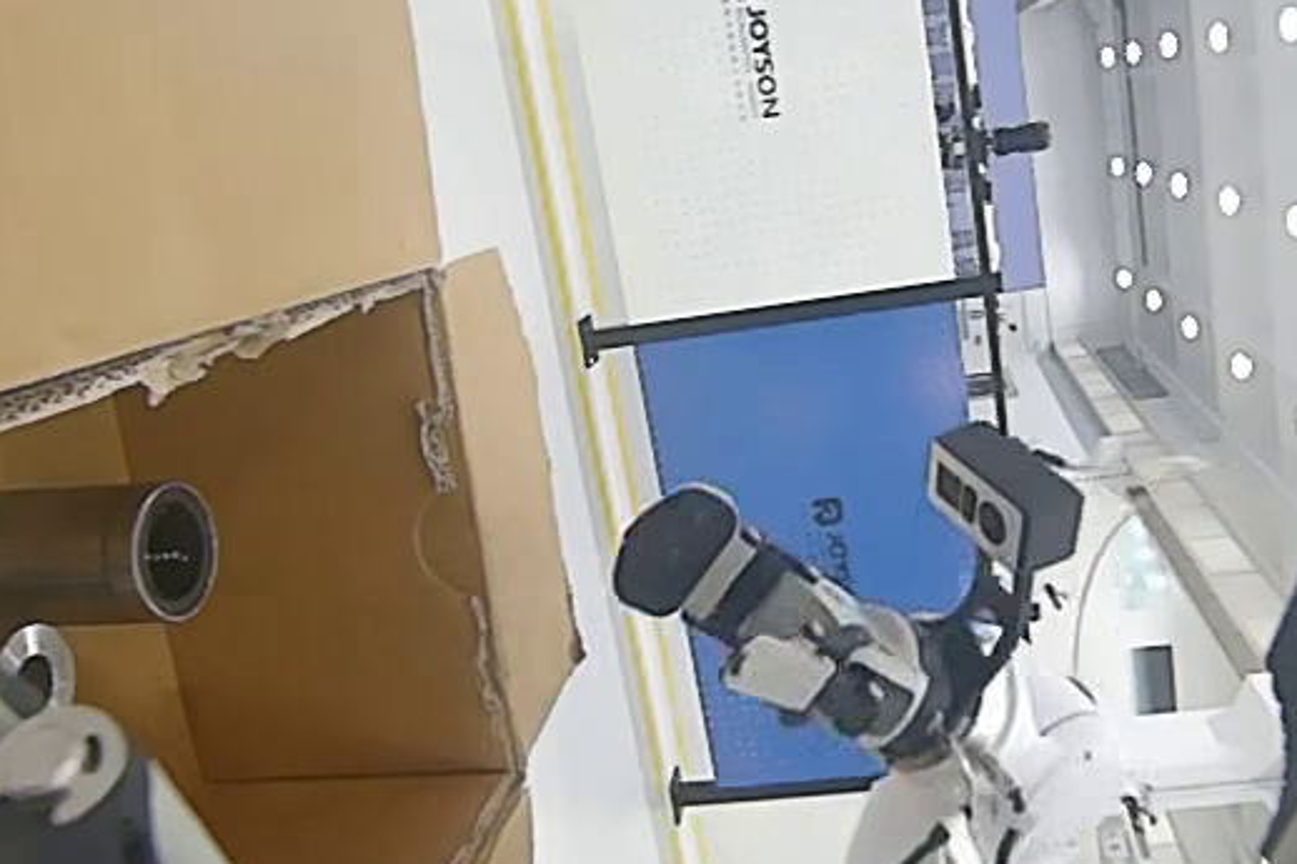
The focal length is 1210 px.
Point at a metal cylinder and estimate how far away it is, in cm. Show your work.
Pixel: (43, 557)
Edges: (84, 486), (90, 623)
Size in the image = sqrt((90 - 84)**2 + (623 - 486)**2) = 137 px
Real size ~ 4.8 cm
Depth = focal length * real size / size in the image = 1210 * 4.8 / 137 = 42.4 cm
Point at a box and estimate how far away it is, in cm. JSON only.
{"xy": [88, 116], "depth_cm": 26.2}
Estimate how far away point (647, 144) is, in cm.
317.0
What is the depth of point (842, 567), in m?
3.382
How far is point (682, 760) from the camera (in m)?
3.585
